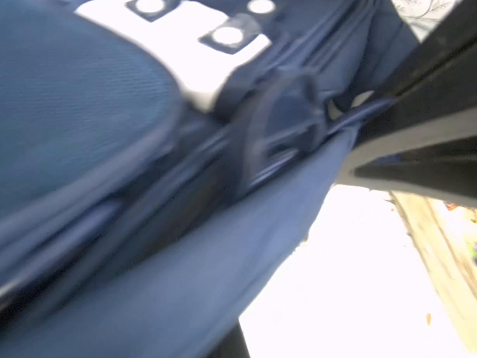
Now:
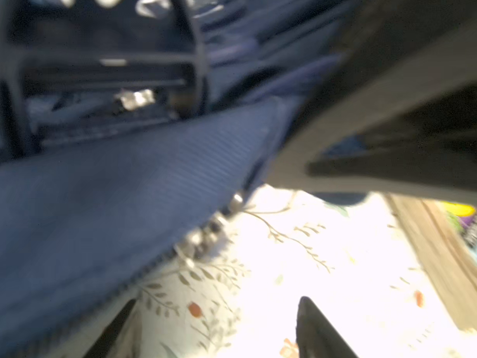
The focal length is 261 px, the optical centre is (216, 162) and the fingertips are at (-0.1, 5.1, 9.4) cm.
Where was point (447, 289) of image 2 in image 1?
[458, 313]
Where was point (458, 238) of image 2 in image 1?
[473, 264]
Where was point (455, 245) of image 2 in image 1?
[469, 271]
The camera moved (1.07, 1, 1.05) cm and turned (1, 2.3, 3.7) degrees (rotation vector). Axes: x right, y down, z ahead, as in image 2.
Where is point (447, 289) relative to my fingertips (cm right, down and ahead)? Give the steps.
In image 1: (458, 313)
Lens distortion: small
Without the rotation = (458, 313) rotated by (-1, -2.3, -3.7) degrees = (450, 298)
Disparity in y = 298 - 289 = 9 px, too small to triangulate
Depth by eye ≈ 17.9 cm
Right of the camera ≈ 15.9 cm
Down from the camera ≈ 8.2 cm
From the fingertips = (right, down, depth) - fingertips = (15.9, 8.2, 17.9) - (-0.1, 5.1, 9.4) = (16.0, 3.1, 8.5) cm
Would closing now pinch that exact spot? no
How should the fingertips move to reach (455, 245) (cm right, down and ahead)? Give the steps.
In image 1: (469, 271)
Lens distortion: small, but non-square pixels can throw off triangulation
Depth by eye ≈ 16.7 cm
Right of the camera ≈ 15.4 cm
Down from the camera ≈ 5.0 cm
From the fingertips = (right, down, depth) - fingertips = (15.4, 5.0, 16.7) - (-0.1, 5.1, 9.4) = (15.5, -0.1, 7.3) cm
Would closing now pinch that exact spot? no
